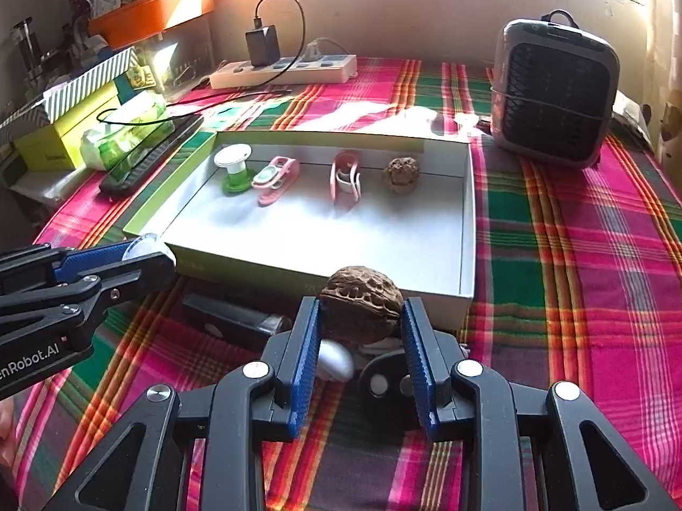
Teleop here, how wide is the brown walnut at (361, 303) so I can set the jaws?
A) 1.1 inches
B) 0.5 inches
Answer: A
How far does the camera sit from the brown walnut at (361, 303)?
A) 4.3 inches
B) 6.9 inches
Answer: A
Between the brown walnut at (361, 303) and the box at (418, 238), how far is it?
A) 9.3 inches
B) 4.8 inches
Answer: B
